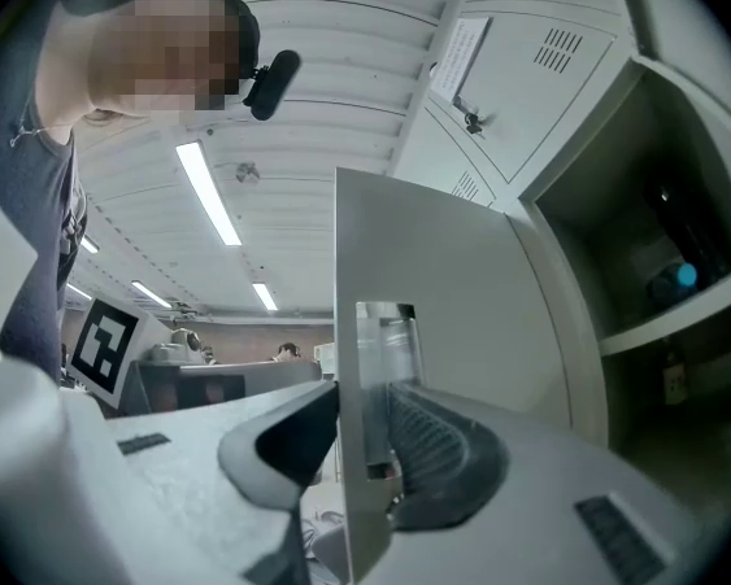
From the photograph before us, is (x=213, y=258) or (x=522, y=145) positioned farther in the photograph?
(x=213, y=258)

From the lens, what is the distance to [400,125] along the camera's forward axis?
128.0 cm

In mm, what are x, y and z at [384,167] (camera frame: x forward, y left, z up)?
(1654, -185, 1173)

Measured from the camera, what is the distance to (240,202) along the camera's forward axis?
70.45 inches

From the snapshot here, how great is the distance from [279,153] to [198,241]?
71.99 inches

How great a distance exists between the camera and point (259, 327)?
4644 millimetres

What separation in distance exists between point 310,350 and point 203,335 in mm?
3097

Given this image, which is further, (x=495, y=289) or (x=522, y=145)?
(x=522, y=145)

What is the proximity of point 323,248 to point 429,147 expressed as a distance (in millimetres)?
2411

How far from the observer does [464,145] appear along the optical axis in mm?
307

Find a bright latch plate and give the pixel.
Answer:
(382, 348)

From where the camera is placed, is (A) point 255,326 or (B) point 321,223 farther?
(A) point 255,326

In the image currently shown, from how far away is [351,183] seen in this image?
0.156m

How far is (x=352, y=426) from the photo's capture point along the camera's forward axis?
0.102 m

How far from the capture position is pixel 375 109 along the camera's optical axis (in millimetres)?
1157

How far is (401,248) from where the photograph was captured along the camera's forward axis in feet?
0.468

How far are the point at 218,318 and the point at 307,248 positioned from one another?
140.55 inches

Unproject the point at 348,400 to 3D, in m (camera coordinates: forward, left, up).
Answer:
(0.106, 0.010, -0.063)
